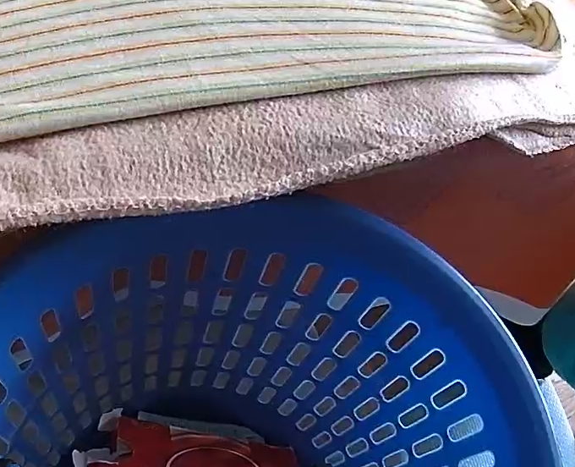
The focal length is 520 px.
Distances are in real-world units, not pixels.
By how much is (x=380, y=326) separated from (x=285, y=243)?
0.063 metres

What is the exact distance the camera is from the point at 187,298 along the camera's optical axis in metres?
0.246

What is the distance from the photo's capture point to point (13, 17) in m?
0.148

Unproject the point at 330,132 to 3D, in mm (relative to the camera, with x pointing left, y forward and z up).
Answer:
(-14, 159, 31)

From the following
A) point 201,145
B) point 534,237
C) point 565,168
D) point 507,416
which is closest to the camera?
point 201,145

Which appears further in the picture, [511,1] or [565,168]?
[511,1]

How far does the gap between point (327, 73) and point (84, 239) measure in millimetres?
100

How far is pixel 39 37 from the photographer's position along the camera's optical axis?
5.69 inches

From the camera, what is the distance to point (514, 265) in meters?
0.367

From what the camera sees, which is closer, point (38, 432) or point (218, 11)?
point (218, 11)

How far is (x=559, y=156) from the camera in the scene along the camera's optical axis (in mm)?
246

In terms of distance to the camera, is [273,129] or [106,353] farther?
[106,353]

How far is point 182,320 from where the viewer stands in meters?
0.263

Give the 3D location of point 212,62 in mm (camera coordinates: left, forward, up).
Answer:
(21, 157, 54)

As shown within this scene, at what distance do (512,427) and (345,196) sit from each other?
119 mm

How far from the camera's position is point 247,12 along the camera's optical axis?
0.179m

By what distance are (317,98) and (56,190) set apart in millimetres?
88

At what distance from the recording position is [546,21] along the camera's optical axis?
10.27 inches

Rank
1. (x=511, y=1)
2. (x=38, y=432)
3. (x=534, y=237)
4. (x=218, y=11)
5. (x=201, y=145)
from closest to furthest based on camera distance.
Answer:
(x=201, y=145)
(x=218, y=11)
(x=38, y=432)
(x=511, y=1)
(x=534, y=237)

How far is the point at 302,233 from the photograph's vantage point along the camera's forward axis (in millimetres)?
216

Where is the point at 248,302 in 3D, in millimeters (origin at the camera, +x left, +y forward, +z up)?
(20, 259, -34)

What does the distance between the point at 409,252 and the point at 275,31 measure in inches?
3.92

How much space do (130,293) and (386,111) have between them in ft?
0.434
